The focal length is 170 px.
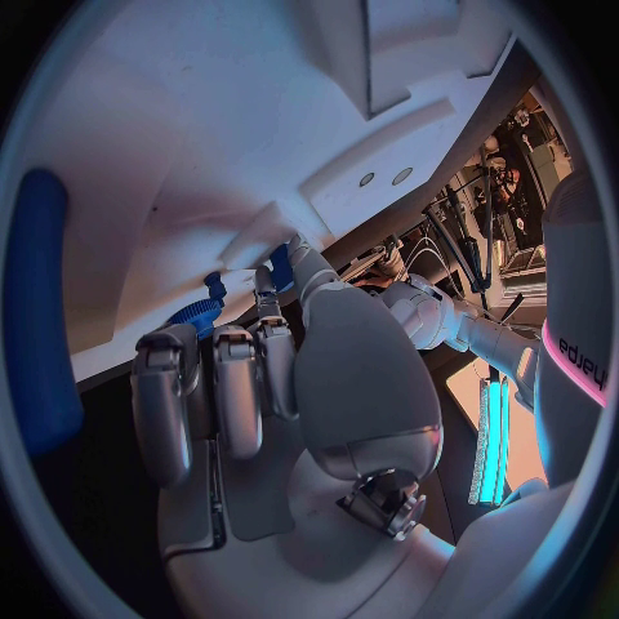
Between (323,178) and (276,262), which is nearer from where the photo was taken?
(323,178)

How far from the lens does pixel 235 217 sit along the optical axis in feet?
0.28

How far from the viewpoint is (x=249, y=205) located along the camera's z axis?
8.3 centimetres

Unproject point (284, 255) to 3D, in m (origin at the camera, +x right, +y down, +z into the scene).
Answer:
(-0.016, -0.032, 0.128)

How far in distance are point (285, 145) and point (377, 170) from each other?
0.07 m

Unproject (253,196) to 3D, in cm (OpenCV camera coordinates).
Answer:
(-2.6, -4.6, 7.8)

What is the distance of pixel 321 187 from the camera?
92 millimetres

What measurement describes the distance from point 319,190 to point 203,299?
129 millimetres

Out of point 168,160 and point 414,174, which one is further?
point 414,174

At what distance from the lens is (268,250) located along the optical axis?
0.13 meters

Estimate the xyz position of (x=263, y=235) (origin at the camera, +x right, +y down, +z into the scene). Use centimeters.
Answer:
(-2.6, -3.7, 10.4)

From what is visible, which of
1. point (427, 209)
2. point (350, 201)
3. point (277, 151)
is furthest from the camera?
point (427, 209)

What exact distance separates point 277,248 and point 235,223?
0.155ft

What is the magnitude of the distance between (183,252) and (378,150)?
4.64 inches

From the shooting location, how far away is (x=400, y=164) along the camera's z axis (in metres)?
0.10

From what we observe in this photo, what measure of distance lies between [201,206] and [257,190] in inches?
1.08

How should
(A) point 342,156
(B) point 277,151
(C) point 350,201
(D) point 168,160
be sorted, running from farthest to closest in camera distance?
(C) point 350,201
(A) point 342,156
(B) point 277,151
(D) point 168,160

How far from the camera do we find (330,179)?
9.0 centimetres

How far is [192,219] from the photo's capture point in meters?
0.07

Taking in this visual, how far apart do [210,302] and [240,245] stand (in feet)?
0.26

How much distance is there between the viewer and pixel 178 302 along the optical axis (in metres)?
0.12

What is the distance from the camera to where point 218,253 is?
0.338 feet

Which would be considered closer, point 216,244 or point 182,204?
point 182,204
